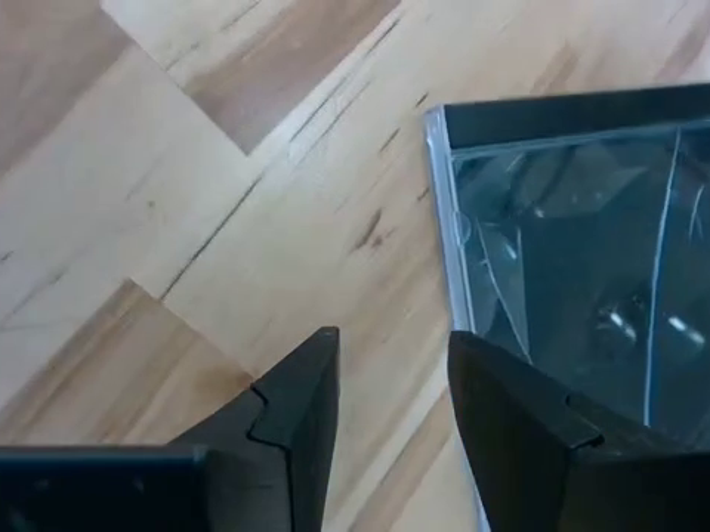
Question: What distance is the dark case at (607,266) from the camera at?
Answer: 16.4 cm

Question: Please give distance of the dark case at (607,266) from the surface at (250,175).
Answer: 12.3 cm

Question: How far from the camera would you say the surface at (599,365) is?
Answer: 16.3 cm

Question: The surface at (406,455) or the surface at (145,324), which one's closer?
Answer: The surface at (145,324)

Question: From where this photo was taken, how far away is the surface at (250,175)?
Answer: 12.1 cm

Question: Report the depth value at the surface at (484,250).
Answer: 14.7 cm

Question: Taking depth into account, what's the distance between the surface at (484,250) and the surface at (145,324)?
Answer: 9.7 cm

Question: the depth at the surface at (463,95)?
Answer: 15.0 cm

